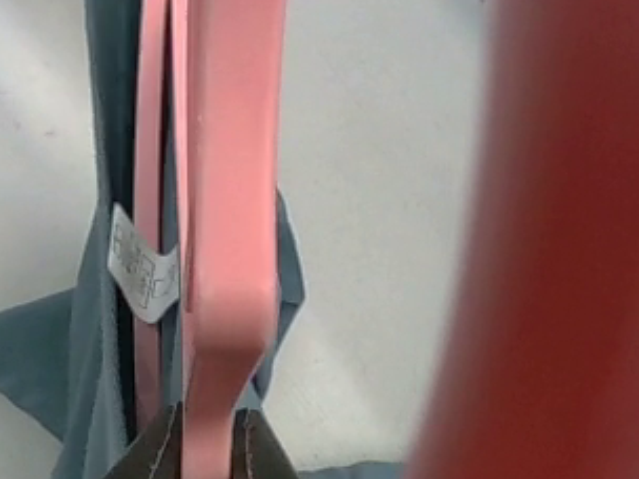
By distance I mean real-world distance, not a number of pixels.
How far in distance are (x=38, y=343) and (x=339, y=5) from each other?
31.5 cm

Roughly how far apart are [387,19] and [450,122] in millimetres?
87

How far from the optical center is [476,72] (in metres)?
0.600

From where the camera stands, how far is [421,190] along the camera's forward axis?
550mm

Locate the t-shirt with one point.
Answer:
[89,412]

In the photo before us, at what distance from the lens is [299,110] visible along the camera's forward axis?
548 mm

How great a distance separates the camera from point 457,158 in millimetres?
567

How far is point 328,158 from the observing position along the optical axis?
54.0cm

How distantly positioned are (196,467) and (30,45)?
0.467m

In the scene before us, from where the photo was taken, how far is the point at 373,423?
0.478 m

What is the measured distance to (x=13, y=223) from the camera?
46.4cm

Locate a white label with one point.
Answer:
(139,267)

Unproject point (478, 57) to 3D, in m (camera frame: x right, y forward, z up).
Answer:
(0.110, 0.606, 0.127)

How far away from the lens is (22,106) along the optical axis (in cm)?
49.5

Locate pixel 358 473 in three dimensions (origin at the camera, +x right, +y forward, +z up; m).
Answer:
(0.022, 0.459, -0.132)
